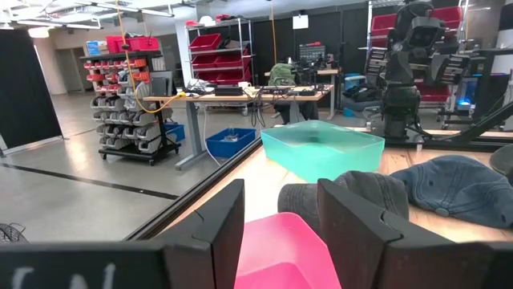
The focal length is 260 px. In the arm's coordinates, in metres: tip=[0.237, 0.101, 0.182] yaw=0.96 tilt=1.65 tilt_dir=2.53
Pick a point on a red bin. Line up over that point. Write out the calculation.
Red bin: at (284, 249)
Going straight down, the gripper lands: below the image
Gap right in the image ≈ 0.012 m
Gap up in the image ≈ 0.187 m
Image right, in the arm's axes = (cos(yaw), sin(yaw)) = (cos(0.96), sin(0.96)) = (0.574, 0.819)
Image up, in the arm's axes = (-sin(yaw), cos(yaw)) = (-0.819, 0.574)
Move = gap right × image right + gap up × image up = 0.012 × (0.574, 0.819) + 0.187 × (-0.819, 0.574) = (-0.146, 0.117) m
Target = tip + move = (0.237, 0.101) + (-0.146, 0.117) = (0.091, 0.218) m
Length of the move = √((-0.146)² + 0.117²) = 0.187 m
Lined up before moving (within 0.02 m)? 0.187 ≥ 0.02, so no
